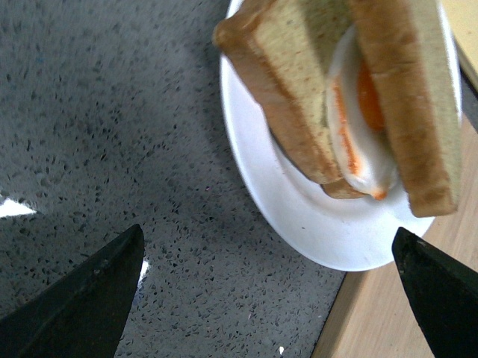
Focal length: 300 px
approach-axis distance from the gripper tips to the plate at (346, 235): 6 centimetres.
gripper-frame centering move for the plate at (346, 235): Right: 5 centimetres, down: 5 centimetres.
